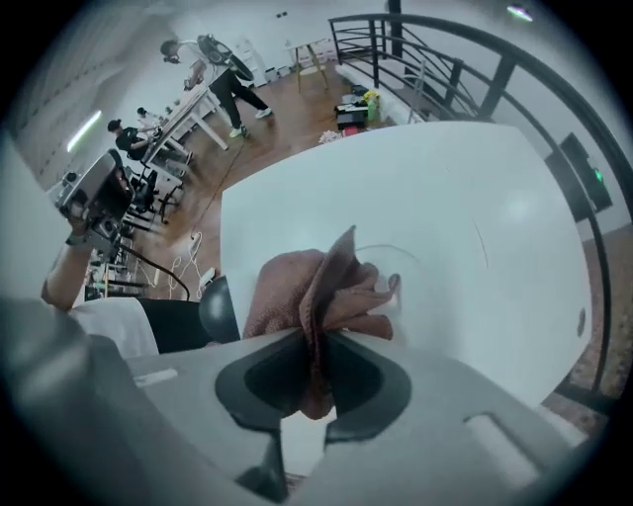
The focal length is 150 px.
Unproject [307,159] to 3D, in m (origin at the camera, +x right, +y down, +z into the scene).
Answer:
(-0.020, -0.167, 0.236)

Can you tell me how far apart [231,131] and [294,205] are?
2796mm

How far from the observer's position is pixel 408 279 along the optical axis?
0.163 m

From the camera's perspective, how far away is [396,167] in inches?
7.51

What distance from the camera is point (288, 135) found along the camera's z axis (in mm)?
1390

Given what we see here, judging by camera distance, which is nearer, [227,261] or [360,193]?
[360,193]

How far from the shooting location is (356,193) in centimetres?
20.0

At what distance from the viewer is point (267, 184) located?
24.9cm

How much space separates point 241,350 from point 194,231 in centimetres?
204.2

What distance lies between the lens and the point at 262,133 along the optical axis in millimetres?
1531

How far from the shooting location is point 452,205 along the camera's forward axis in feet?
0.523

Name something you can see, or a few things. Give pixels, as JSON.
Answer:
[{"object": "cloth", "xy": [322, 291]}]

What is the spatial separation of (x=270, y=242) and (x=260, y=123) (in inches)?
95.51

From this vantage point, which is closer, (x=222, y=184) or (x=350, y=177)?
(x=350, y=177)

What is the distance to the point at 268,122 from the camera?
1.574 m

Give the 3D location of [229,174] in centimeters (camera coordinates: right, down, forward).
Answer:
(-105.0, -95.9, 150.3)

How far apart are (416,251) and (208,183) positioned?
2336 millimetres

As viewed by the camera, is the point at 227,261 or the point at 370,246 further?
the point at 227,261
